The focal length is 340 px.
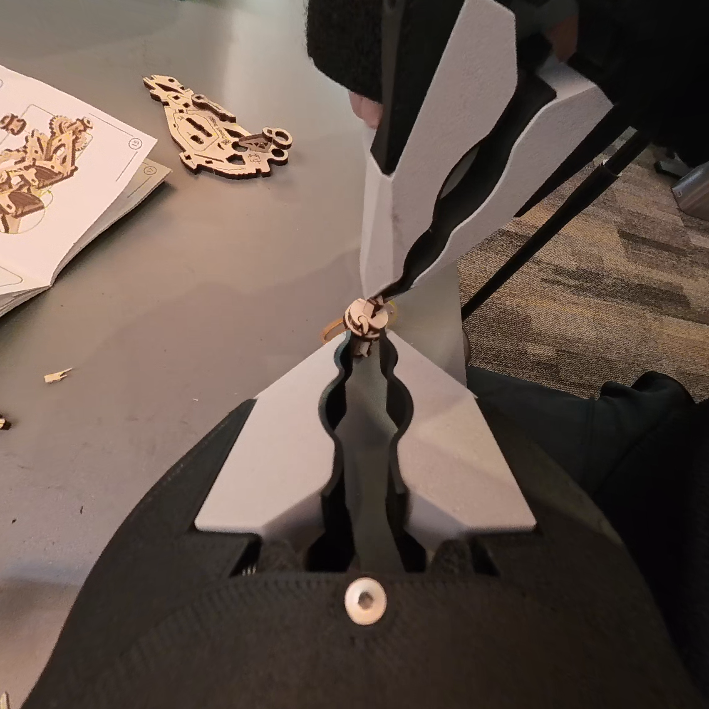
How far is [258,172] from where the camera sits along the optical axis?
215 mm

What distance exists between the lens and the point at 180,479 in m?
0.072

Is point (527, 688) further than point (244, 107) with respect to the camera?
No

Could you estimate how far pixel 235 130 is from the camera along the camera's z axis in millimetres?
222

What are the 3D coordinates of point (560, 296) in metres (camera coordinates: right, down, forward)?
(0.784, -0.215, 1.248)

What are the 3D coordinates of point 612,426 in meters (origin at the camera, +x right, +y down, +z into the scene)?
(0.185, 0.052, 0.229)

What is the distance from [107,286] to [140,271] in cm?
1.6

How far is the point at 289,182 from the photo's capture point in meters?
0.221

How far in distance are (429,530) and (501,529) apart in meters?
0.014

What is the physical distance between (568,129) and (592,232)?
5.779 ft

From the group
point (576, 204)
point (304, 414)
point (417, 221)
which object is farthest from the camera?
point (576, 204)

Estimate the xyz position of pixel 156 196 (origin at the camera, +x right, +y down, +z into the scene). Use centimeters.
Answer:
(-10.8, -8.6, 19.4)

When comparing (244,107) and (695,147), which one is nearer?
(695,147)

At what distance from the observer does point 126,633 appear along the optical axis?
0.160 feet

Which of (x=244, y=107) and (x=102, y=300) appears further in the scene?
(x=244, y=107)

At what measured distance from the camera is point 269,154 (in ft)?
0.723

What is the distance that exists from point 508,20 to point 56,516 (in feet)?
0.668

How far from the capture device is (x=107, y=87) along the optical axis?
0.218 metres

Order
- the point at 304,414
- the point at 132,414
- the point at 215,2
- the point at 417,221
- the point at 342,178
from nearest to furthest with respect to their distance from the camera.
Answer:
the point at 304,414
the point at 417,221
the point at 132,414
the point at 342,178
the point at 215,2

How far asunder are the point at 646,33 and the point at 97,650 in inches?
6.59

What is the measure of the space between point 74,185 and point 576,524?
235mm

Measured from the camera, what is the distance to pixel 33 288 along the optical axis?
153 millimetres

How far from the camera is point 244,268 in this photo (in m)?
0.188
